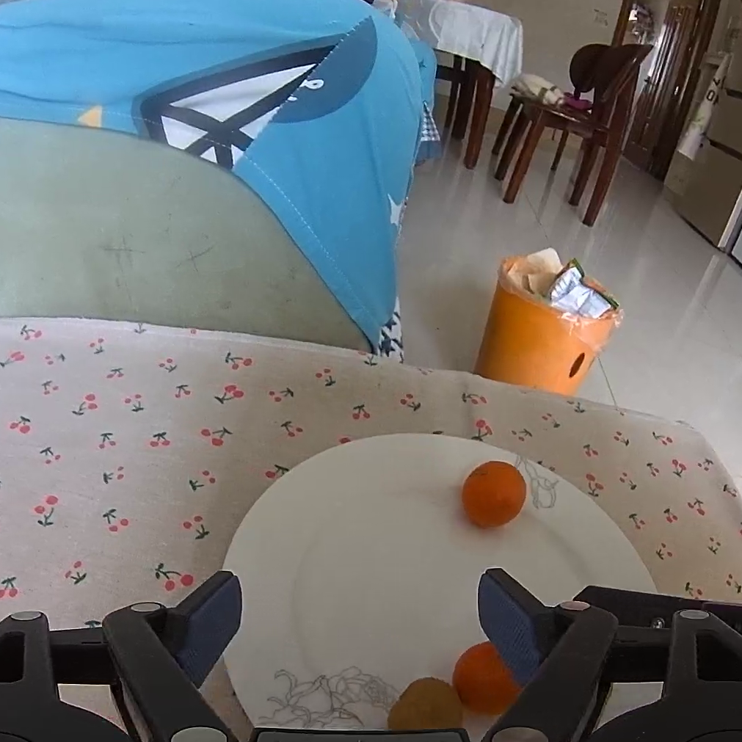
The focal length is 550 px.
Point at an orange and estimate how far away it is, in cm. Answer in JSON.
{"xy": [492, 489], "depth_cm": 26.3}
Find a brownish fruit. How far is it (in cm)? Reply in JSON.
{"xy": [427, 704], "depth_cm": 17.9}
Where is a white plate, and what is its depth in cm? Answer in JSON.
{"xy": [358, 558], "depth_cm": 24.7}
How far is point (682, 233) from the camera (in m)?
2.426
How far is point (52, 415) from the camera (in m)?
0.279
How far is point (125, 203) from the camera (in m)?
0.287
